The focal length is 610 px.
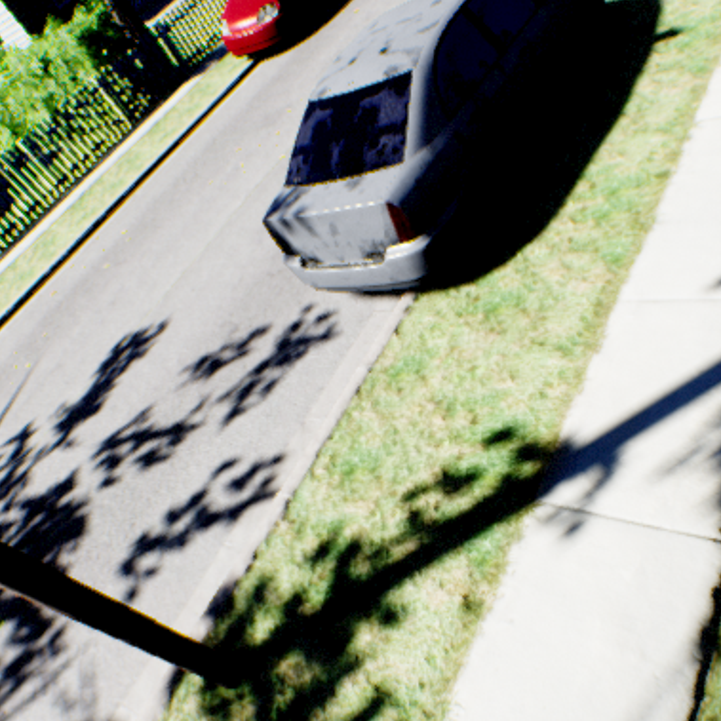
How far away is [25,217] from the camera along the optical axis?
1550 centimetres

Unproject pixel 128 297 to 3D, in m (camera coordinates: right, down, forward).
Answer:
(-3.31, -0.80, 9.66)

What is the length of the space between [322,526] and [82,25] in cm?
1710

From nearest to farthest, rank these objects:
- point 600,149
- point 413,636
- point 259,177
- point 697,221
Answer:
point 413,636
point 697,221
point 600,149
point 259,177

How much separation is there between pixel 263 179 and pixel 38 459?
526cm

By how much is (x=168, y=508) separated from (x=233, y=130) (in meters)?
9.26

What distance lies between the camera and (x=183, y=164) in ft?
42.8

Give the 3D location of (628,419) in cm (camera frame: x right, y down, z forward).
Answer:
(170, 38, 366)

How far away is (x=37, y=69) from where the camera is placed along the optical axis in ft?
60.2

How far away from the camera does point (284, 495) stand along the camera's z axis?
4.80 m

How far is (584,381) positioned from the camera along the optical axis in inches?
160

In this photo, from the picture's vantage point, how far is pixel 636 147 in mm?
5646

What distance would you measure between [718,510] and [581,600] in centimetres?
88

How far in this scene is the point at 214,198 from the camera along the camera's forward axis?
10763 millimetres

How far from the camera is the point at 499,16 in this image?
598cm

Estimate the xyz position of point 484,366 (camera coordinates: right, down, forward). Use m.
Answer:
(0.97, 0.07, 4.66)

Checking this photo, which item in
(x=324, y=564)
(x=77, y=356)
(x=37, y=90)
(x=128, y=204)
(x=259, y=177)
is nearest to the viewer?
(x=324, y=564)

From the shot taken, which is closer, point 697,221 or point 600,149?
point 697,221

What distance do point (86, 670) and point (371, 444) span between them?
9.33 feet

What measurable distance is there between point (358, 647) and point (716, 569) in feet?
6.82

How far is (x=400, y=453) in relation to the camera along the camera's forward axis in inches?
176

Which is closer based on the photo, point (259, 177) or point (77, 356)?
point (77, 356)

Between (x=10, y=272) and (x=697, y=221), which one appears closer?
(x=697, y=221)
